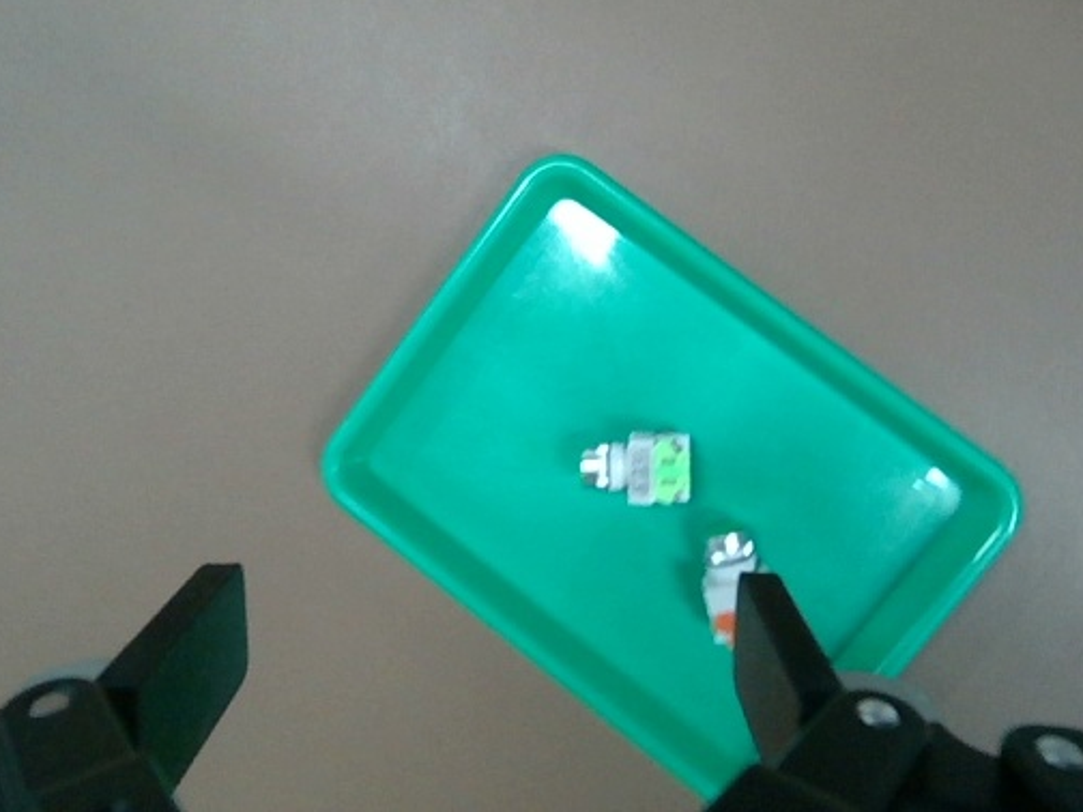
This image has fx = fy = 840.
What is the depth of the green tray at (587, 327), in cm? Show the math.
Real span: about 33.4 cm
Edges: (426, 311), (900, 667)
Span in pixels = sqrt((900 - 426)^2 + (667 - 311)^2) = 593 px
Depth = focal length * real span / span in pixels = 840 * 33.4 / 593 = 47.3 cm
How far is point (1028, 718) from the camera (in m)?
0.473
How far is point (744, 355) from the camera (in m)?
0.490
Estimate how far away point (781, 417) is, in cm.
48.8
